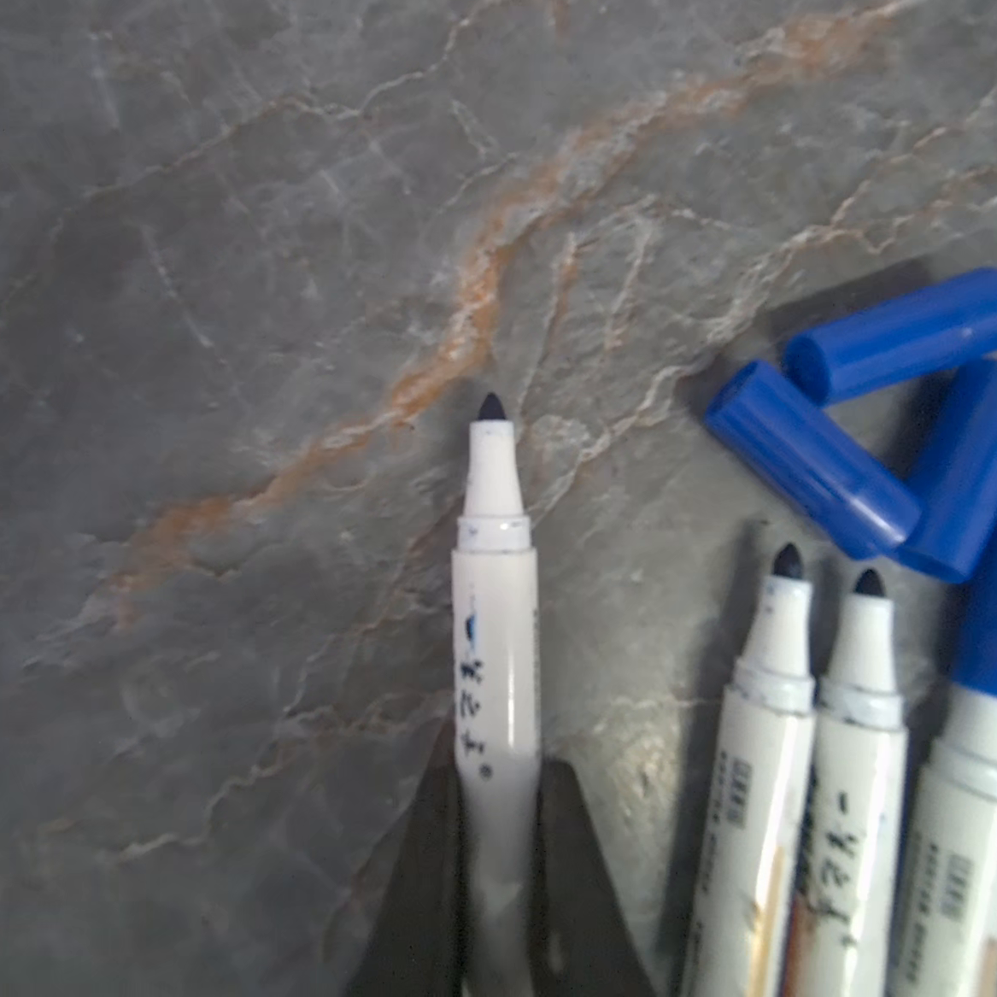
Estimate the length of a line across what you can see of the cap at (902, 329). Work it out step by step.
Actual size ≈ 1.3 cm
Edge pixels: (892, 299), (919, 376)
Apparent size = √((919 - 892)² + (376 - 299)²) = 82 px
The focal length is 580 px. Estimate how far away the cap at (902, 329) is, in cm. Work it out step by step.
Distance = focal length × actual size / apparent size = 580 × 1.3 / 82 = 9.2 cm
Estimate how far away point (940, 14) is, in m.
0.106
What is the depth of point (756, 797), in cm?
9.1
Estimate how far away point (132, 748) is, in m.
0.096
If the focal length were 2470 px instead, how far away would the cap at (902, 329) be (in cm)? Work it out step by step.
Distance = focal length × actual size / apparent size = 2470 × 1.3 / 82 = 39.2 cm
